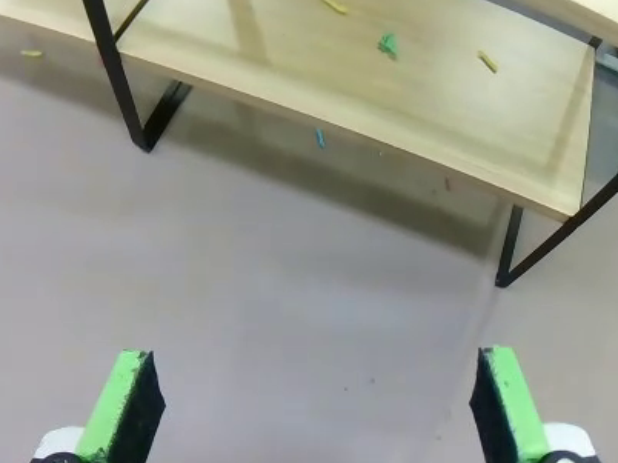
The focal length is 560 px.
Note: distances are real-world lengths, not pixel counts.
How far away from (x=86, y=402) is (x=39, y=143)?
11.41 inches

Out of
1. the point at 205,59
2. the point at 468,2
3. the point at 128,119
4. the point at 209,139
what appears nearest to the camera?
the point at 205,59

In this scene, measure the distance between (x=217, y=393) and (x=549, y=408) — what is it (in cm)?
32.2

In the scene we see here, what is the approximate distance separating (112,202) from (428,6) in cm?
36.5

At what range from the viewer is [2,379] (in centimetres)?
47.3

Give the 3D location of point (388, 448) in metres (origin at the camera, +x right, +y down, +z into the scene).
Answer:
(0.072, 0.198, 0.478)

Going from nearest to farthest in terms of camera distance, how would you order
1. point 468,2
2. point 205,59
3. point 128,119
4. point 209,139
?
1. point 205,59
2. point 468,2
3. point 128,119
4. point 209,139

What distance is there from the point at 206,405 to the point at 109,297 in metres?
0.140

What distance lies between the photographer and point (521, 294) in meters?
0.539

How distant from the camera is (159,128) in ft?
1.903

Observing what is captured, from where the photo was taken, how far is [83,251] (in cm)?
52.7

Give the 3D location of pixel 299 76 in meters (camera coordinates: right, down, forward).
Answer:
(-0.008, -0.122, 0.426)

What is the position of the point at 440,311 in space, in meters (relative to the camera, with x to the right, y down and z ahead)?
(0.128, 0.078, 0.528)

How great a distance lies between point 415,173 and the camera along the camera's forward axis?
22.96 inches

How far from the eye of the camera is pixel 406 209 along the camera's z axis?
0.566 m

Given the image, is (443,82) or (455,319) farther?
(455,319)

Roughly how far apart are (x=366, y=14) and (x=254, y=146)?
19.3 cm

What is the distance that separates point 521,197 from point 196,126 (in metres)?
0.352

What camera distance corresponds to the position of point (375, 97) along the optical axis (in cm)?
42.3

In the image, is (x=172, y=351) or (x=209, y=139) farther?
(x=209, y=139)

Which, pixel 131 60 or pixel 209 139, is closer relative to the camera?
pixel 131 60

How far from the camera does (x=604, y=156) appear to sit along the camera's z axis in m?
1.539

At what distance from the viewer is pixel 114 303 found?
510mm
